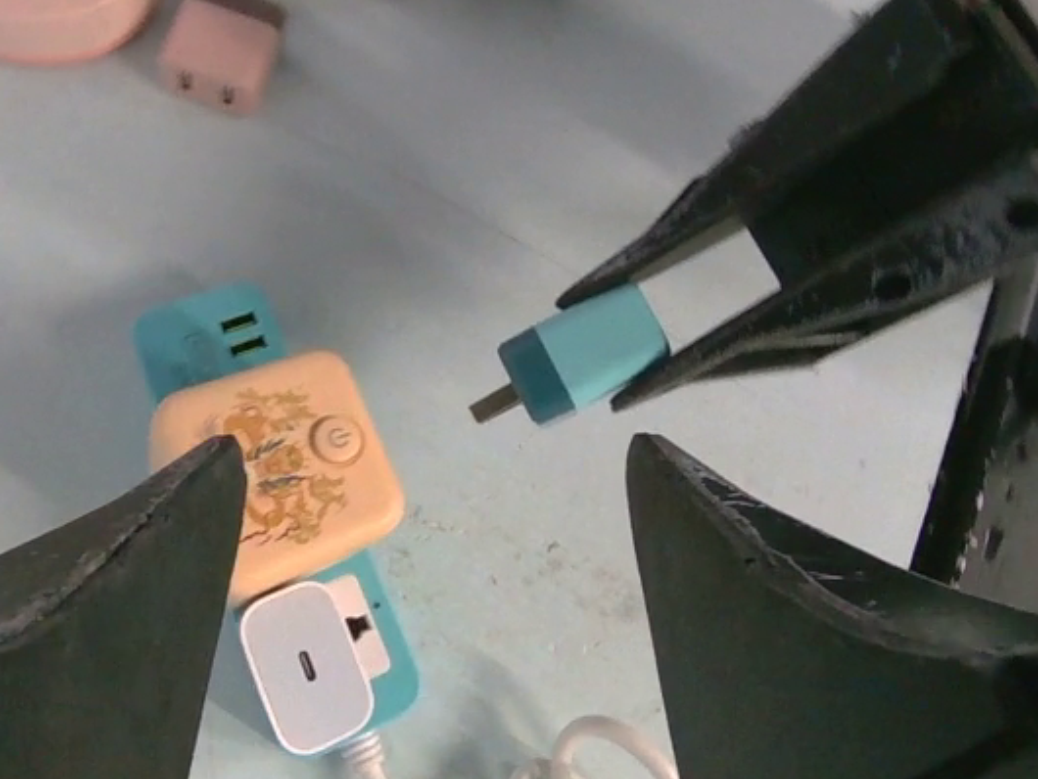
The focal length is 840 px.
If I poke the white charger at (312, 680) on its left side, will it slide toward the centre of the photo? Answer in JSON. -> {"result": "yes"}
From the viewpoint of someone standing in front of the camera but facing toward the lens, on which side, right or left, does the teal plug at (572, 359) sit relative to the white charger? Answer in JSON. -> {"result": "left"}
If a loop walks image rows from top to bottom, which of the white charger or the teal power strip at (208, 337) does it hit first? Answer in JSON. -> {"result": "the teal power strip"}
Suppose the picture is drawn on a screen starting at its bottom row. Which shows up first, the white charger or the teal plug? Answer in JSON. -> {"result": "the white charger"}
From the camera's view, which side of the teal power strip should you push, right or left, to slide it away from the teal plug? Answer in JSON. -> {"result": "right"}
